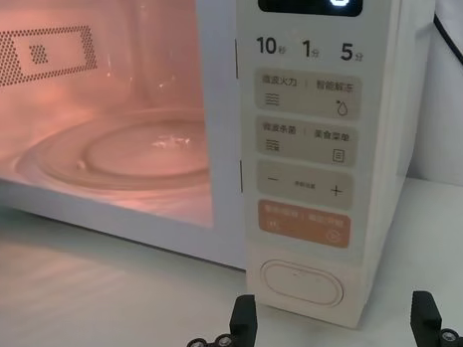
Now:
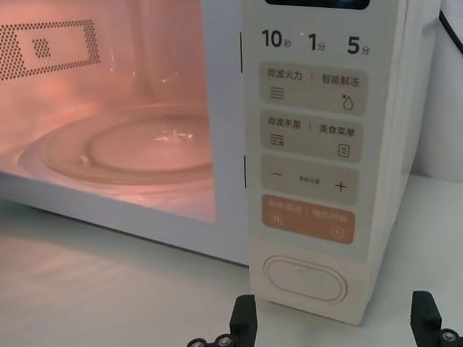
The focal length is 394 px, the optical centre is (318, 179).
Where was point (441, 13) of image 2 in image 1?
[435, 17]
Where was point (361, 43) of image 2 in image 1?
[355, 49]
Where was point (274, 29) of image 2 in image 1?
[268, 36]
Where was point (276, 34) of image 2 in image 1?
[270, 41]
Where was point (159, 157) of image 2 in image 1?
[157, 162]
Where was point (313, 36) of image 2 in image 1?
[307, 43]
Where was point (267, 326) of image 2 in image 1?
[265, 329]
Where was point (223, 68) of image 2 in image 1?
[219, 74]
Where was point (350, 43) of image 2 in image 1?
[344, 49]
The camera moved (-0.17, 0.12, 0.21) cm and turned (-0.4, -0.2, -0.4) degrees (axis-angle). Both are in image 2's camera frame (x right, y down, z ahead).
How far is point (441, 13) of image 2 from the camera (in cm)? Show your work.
Match in image 1: (435, 17)
Lens distortion: small
With the camera's turn undone = (435, 17) rotated by (0.4, 0.2, 0.4) degrees = (438, 14)
Parallax in x = 438 − 441 = -3 px, too small to triangulate
Estimated depth ≈ 43.6 cm
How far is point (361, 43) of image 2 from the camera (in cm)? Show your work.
Match in image 1: (355, 49)
Lens distortion: small
With the camera's turn undone = (355, 49) rotated by (0.4, 0.2, 0.4) degrees = (357, 46)
Parallax in x = 357 − 361 = -4 px, too small to triangulate
Estimated depth ≈ 18.6 cm
